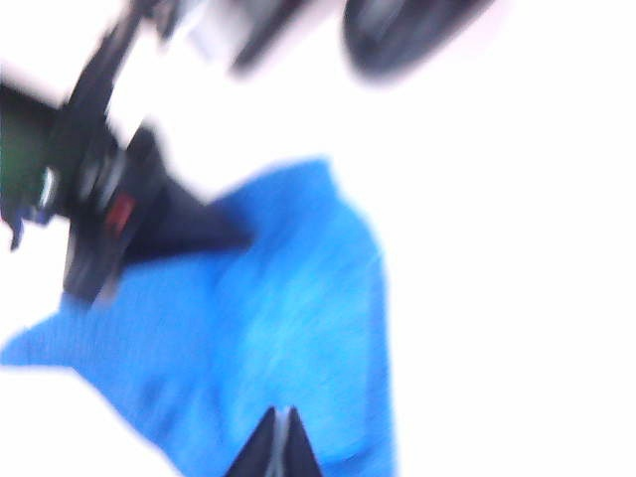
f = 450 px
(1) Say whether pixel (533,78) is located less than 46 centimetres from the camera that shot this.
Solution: Yes.
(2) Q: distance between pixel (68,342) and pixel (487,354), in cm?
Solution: Roughly 24.8 centimetres.
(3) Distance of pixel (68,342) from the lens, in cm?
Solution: Roughly 28.0 centimetres.
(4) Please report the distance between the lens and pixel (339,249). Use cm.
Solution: Roughly 23.5 centimetres.
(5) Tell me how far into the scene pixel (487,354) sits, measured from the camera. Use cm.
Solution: Roughly 24.3 centimetres.
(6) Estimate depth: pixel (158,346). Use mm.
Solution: Roughly 268 millimetres.
